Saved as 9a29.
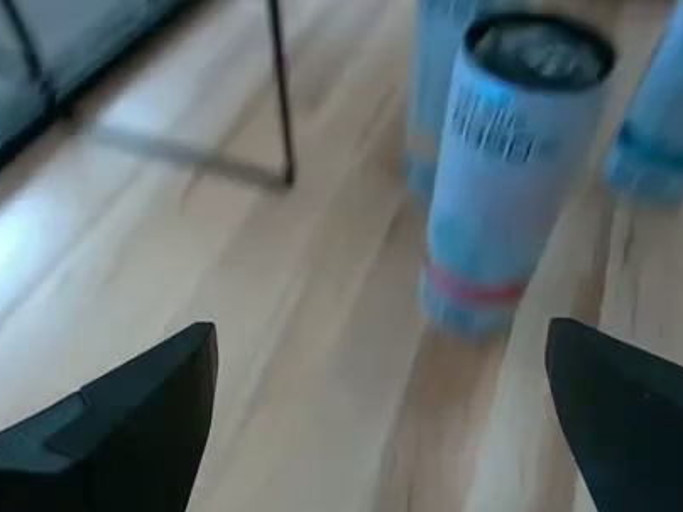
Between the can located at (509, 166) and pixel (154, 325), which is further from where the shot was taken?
pixel (154, 325)
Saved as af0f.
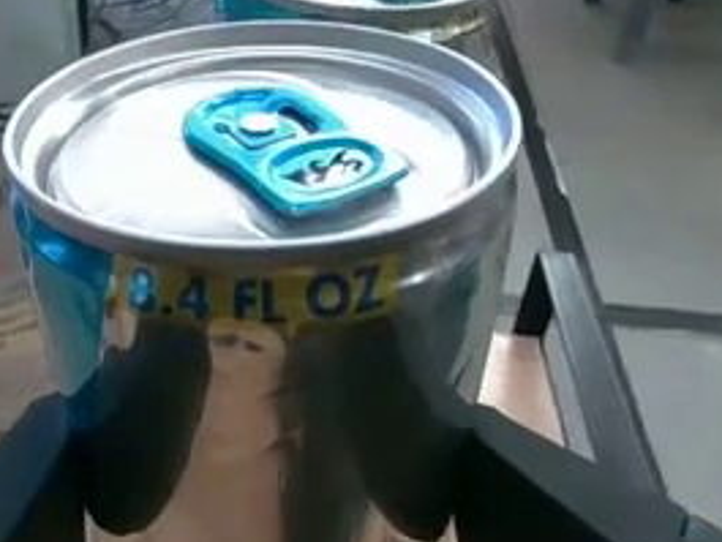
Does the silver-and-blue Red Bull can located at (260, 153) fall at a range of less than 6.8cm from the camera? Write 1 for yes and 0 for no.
0
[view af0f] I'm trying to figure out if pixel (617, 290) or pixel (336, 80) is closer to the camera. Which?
Pixel (336, 80) is closer to the camera.
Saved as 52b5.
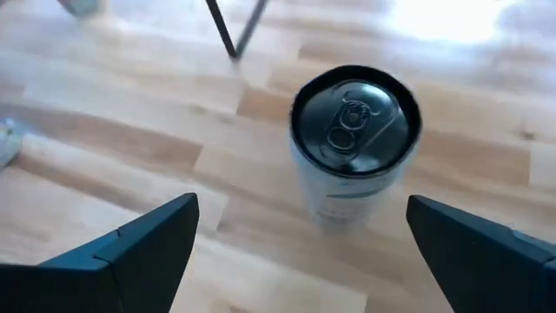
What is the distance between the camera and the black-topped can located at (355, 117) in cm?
It's roughly 12.1cm from the lens.
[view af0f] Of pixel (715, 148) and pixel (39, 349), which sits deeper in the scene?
It would be pixel (715, 148).
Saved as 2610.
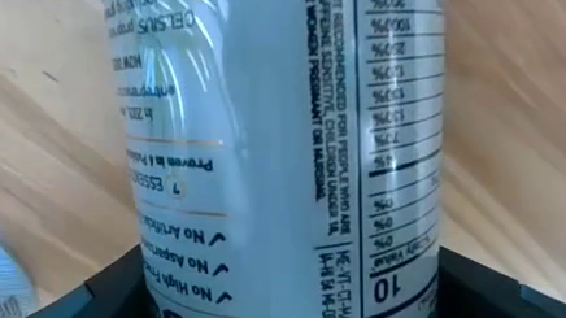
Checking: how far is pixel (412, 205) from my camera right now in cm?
That's 6.7cm.
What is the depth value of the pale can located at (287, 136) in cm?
Around 5.7cm.
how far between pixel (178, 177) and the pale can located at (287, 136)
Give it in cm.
Somewhere around 1.7cm.
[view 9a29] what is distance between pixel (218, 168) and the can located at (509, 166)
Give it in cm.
Somewhere around 23.9cm.
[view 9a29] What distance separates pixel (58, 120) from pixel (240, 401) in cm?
It's about 28.8cm.
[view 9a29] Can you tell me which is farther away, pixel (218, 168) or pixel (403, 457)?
Pixel (218, 168), it's more distant.
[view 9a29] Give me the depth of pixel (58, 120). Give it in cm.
Roughly 42.3cm.
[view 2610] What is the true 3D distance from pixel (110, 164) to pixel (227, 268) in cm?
That's roughly 7.8cm.
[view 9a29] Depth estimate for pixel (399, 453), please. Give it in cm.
About 26.1cm from the camera.
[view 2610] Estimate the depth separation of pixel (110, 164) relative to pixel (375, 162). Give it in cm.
Something like 6.2cm.
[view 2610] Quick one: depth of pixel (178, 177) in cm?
Looks like 6.1cm.
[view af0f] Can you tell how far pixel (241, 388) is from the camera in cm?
7.8cm, roughly.
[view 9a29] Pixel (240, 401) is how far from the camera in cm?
Maybe 27.8cm.
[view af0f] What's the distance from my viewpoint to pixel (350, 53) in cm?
Maybe 10.6cm.
